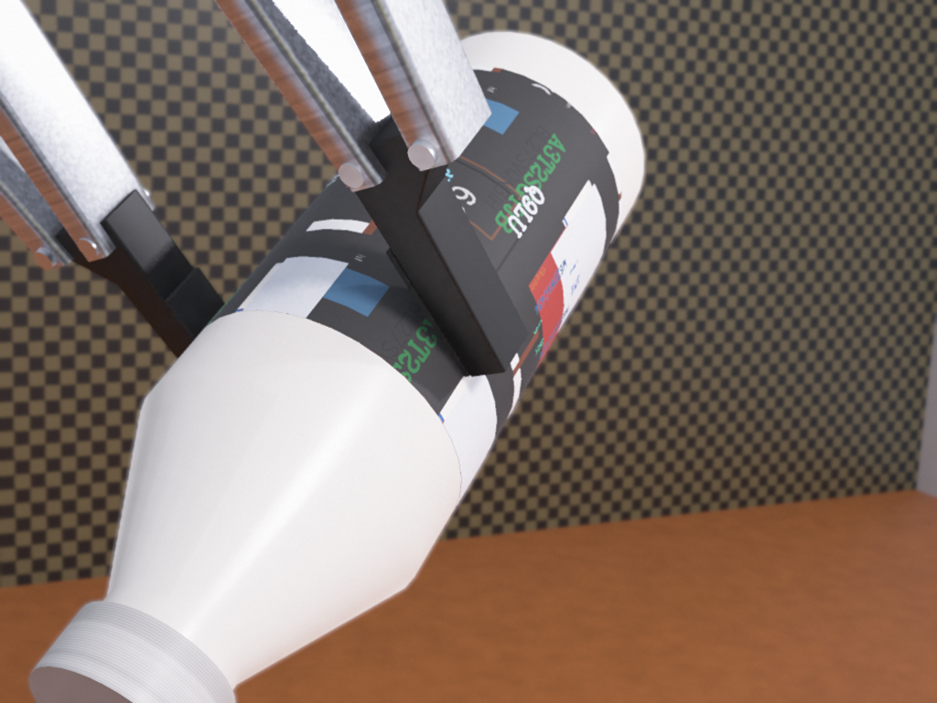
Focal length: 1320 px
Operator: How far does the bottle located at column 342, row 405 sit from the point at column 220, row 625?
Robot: 0.04 meters
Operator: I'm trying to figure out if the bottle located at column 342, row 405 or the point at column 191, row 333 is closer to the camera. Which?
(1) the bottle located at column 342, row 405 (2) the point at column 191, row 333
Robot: 1
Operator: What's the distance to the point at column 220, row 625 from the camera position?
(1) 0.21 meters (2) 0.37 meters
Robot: 1
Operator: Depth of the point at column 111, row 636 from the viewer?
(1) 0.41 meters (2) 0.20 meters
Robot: 2
